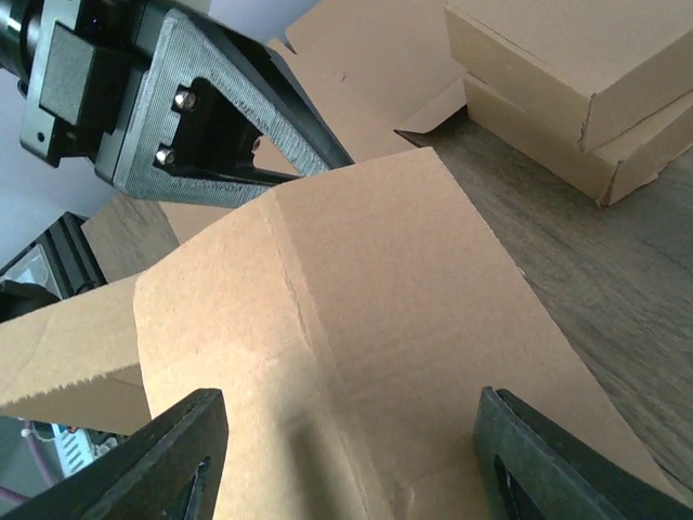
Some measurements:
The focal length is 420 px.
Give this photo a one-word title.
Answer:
Cardboard
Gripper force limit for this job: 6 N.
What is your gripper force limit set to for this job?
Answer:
6 N
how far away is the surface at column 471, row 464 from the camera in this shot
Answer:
It's roughly 9.6 centimetres from the lens.
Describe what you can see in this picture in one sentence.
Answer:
A creased piece of brown cardboard lies in front of two dark gripper fingers, with more cardboard on a wood-grain surface and a black and grey mechanical part at the upper left.
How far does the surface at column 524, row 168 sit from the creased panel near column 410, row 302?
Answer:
I get 37.1 centimetres.
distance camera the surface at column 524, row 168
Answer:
It's 43.4 centimetres away.
